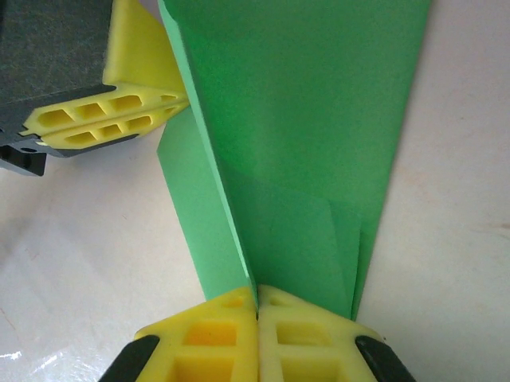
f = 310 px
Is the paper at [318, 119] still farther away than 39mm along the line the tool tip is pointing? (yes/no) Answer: no
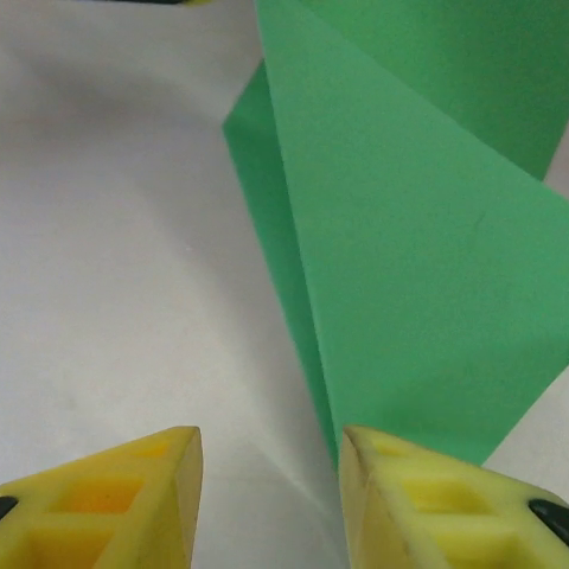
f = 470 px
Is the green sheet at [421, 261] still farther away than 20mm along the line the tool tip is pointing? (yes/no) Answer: yes
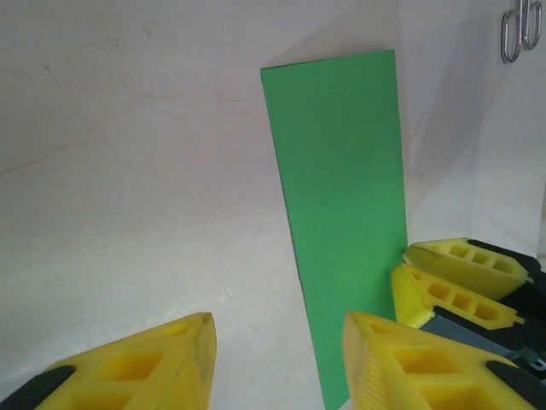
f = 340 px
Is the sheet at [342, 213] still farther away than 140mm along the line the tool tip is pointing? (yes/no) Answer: no
